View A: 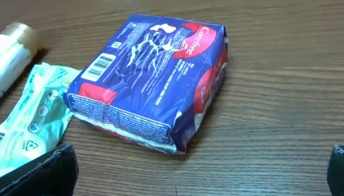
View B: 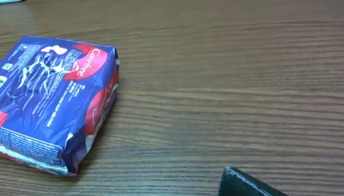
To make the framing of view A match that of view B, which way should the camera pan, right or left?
Right
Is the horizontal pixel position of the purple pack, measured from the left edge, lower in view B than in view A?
Yes
